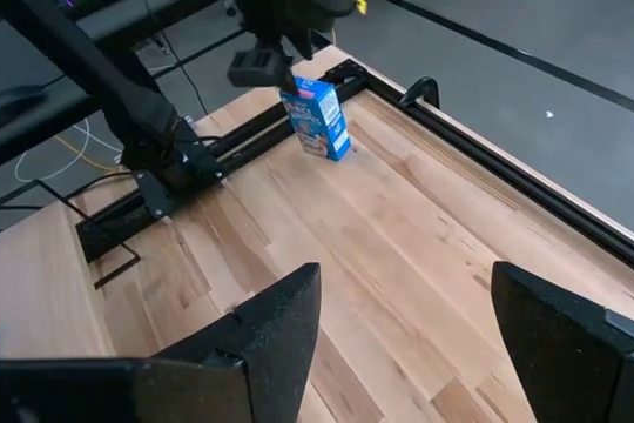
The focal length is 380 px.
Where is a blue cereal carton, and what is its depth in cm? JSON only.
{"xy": [314, 109], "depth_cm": 54.5}
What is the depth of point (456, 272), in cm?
47.7
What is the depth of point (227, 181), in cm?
64.2
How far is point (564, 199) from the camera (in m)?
0.50
